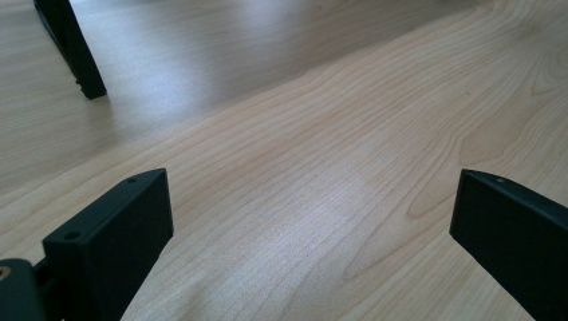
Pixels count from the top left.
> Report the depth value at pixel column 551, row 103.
~9.6 inches
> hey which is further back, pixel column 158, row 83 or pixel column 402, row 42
Pixel column 402, row 42
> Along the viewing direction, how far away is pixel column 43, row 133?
~7.1 inches
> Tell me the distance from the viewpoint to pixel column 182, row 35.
~10.8 inches
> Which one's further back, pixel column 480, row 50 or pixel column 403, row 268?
Pixel column 480, row 50
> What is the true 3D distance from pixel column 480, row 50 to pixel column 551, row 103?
~3.6 inches
